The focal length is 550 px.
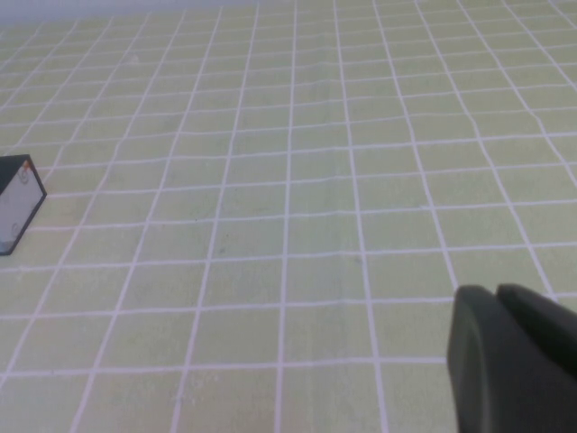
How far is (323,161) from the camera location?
42.6 cm

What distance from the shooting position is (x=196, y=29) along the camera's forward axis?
0.671 meters

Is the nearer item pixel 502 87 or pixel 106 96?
pixel 502 87

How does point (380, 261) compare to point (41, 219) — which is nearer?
point (380, 261)

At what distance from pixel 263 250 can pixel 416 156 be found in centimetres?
14.8

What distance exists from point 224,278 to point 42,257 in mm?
129

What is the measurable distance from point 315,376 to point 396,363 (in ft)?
0.136

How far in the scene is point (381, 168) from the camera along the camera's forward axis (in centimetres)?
41.2

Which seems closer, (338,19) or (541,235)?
(541,235)

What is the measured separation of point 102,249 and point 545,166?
12.45 inches

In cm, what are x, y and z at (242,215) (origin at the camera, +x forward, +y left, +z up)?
(38.4, 3.1, 0.9)

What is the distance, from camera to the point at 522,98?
47.0cm

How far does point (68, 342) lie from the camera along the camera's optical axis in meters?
0.311

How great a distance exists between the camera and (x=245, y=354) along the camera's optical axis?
0.293 m

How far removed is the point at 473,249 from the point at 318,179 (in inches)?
4.95

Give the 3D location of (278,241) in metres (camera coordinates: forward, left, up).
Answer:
(0.360, 0.006, -0.009)

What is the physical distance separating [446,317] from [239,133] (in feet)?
0.828

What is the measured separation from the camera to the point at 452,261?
0.331 metres

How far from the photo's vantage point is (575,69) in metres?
0.500

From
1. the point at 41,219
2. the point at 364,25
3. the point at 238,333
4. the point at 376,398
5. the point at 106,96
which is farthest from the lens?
the point at 364,25

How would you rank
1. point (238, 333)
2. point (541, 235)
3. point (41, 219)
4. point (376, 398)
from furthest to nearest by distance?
1. point (41, 219)
2. point (541, 235)
3. point (238, 333)
4. point (376, 398)

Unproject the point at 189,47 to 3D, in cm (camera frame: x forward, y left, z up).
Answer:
(63.1, 11.1, 20.7)

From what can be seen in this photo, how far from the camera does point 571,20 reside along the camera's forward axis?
0.584m
